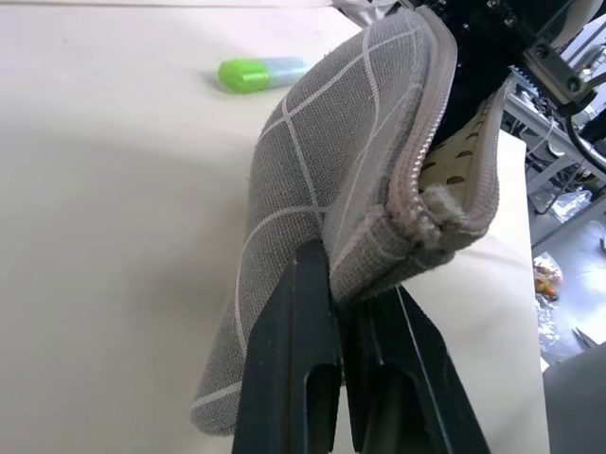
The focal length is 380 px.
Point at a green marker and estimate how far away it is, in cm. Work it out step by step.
Pixel: (259, 72)
Edges: (263, 57), (264, 90)
Size in pixels = sqrt((264 - 263)^2 + (90 - 57)^2) = 33 px
Real size ≈ 2.8 cm
Distance from the camera = focal length * real size / size in pixels = 380 * 2.8 / 33 = 32.2 cm
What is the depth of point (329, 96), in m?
0.118
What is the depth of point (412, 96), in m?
0.081
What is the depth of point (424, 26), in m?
0.105
